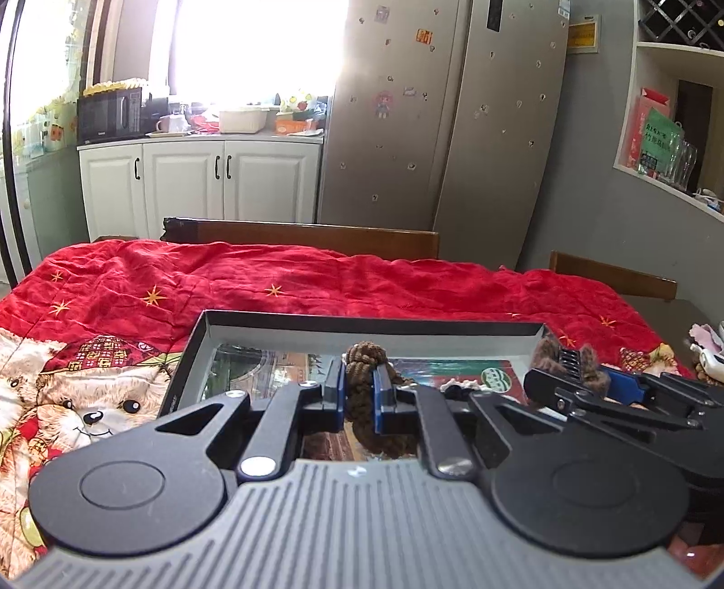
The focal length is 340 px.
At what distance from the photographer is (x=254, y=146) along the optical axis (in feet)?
4.623

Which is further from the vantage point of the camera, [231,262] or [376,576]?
[231,262]

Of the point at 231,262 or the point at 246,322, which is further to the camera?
the point at 231,262

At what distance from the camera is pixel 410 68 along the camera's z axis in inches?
39.10

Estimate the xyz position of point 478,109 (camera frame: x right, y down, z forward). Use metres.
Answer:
(0.449, -0.670, 1.087)

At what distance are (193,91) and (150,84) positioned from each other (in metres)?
0.296

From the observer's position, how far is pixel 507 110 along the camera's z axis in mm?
1092

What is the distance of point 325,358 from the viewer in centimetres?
27.3

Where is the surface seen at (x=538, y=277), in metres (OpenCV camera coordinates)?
(0.281, -0.017, 0.475)

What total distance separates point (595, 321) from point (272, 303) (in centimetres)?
42.1

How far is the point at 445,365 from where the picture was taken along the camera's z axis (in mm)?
282

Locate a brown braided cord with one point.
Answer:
(362,399)

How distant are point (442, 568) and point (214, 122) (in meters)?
1.815

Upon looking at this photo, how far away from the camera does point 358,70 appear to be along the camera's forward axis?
984mm

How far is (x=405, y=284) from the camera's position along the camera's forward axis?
40.6 cm

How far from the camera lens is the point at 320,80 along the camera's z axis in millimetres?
1638

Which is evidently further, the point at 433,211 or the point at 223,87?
the point at 223,87

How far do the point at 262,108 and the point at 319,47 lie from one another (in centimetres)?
55.6
